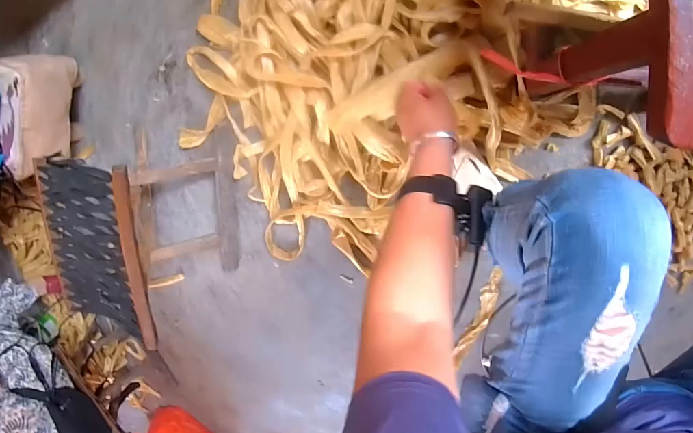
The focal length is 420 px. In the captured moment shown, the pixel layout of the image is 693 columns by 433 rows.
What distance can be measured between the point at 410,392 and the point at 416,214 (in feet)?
0.588

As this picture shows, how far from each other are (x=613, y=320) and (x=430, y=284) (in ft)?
0.518

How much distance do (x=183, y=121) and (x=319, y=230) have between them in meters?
0.377

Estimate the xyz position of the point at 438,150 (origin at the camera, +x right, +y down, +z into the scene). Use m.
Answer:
(0.097, -0.071, 0.438)

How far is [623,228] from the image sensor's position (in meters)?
0.225

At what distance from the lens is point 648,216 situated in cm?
22.4

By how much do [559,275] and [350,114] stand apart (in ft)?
1.447

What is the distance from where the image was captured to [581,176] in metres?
0.260

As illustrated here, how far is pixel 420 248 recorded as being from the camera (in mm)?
364

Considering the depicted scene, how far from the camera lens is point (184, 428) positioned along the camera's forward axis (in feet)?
4.008

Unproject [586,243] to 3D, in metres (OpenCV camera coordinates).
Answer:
(0.153, 0.016, 0.237)

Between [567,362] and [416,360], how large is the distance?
0.119 metres

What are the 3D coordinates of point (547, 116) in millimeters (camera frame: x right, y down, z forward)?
(311, -164, 595)

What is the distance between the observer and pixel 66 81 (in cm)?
78.6

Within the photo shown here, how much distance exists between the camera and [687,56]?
19.1 centimetres

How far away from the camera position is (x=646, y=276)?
0.224 m

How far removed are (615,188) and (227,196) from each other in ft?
2.445

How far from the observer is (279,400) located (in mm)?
1102
